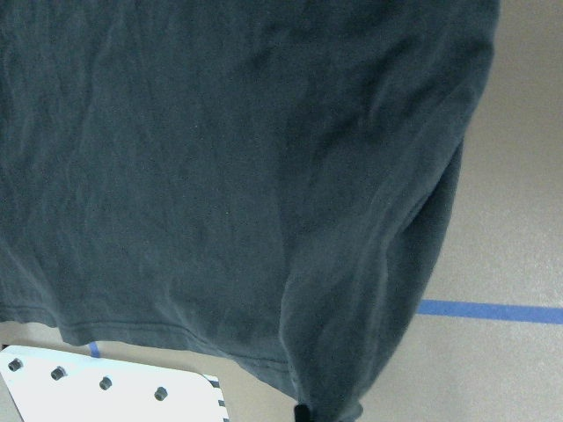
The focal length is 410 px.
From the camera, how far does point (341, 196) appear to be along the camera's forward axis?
0.753ft

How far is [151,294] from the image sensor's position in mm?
310

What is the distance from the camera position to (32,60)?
0.275 meters

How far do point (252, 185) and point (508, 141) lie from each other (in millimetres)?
139

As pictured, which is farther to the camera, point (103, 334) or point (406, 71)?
point (103, 334)

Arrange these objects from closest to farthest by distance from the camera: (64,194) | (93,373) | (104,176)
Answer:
(104,176)
(64,194)
(93,373)

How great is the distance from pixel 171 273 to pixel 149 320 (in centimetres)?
5.3

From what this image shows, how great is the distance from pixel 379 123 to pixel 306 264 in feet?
0.294

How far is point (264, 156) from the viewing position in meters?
0.240

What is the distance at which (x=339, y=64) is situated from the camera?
20.6 cm

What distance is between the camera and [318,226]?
241mm

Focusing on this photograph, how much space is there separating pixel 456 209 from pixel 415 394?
13.2 cm

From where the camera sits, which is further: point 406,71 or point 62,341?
point 62,341

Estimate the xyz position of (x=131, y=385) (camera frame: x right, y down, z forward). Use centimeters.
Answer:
(-13.7, 16.0, 36.8)

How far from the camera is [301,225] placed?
0.246m

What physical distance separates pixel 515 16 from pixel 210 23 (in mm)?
150

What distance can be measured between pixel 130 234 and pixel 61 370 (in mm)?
200

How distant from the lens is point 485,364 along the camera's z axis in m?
0.242

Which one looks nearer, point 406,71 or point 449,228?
point 406,71

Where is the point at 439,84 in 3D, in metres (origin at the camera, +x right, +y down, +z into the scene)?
(0.075, -0.060, 0.196)

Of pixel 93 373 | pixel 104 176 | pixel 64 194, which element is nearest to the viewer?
pixel 104 176

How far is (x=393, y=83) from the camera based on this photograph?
20.2cm

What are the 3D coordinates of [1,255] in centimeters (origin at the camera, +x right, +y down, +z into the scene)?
(-25.0, 4.1, 36.0)
